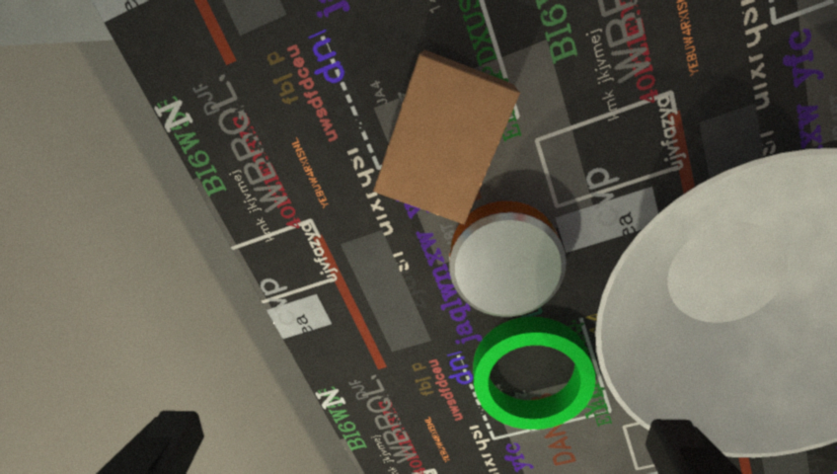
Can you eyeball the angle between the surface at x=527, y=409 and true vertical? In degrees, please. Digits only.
0
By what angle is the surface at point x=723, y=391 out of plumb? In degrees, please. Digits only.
45
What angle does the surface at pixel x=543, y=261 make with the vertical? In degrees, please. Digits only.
90
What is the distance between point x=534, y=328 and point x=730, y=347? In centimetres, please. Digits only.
16
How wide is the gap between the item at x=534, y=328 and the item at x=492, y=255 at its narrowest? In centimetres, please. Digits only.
2
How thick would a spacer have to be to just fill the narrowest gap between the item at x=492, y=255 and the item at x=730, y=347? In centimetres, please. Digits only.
4
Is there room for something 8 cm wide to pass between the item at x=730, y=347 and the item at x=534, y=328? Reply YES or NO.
NO
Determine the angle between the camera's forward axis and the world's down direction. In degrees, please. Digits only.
23
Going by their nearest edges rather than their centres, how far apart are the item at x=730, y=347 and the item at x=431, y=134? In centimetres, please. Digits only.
10
